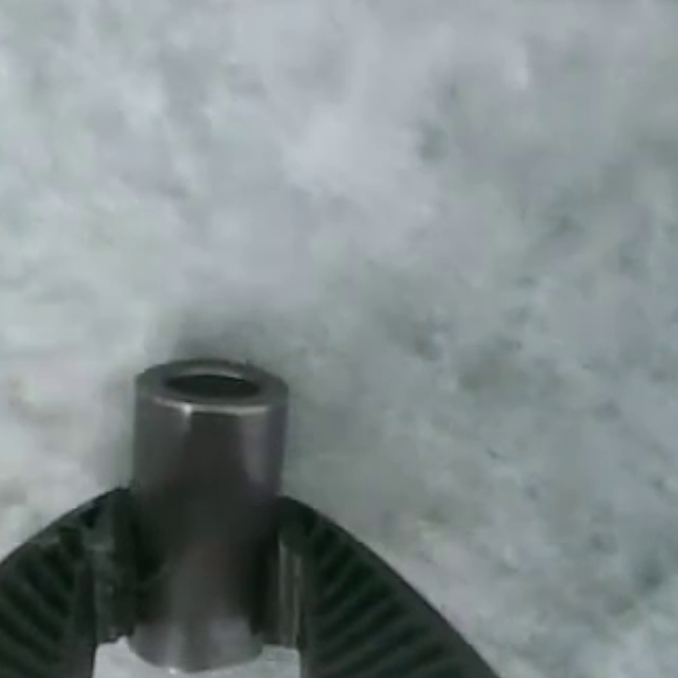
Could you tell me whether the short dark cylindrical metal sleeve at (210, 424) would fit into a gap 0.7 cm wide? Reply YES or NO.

NO

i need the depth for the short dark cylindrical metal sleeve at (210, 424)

The depth is 10.9 cm.

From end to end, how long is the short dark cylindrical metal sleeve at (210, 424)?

Estimated 3.8 cm.

